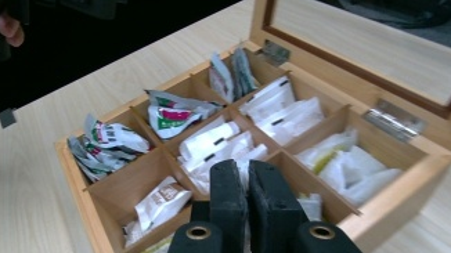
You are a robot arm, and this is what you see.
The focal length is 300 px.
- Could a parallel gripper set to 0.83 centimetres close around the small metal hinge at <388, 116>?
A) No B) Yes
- A
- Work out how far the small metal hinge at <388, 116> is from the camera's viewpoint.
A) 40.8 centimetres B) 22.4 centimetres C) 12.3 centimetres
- B
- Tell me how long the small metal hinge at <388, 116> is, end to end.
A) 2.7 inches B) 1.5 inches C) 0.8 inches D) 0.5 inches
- B
